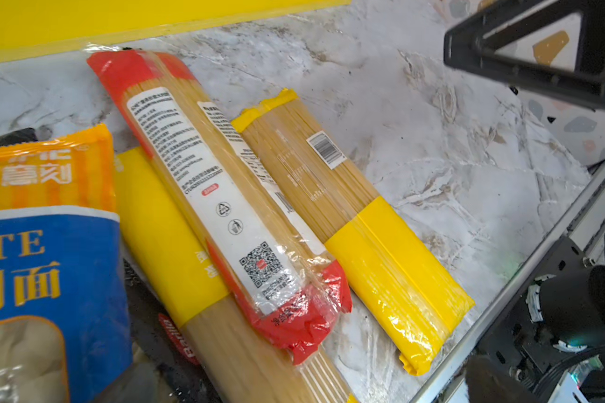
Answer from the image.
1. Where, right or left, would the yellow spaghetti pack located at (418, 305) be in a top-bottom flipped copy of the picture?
Right
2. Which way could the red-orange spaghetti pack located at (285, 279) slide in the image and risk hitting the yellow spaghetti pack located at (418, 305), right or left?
Right
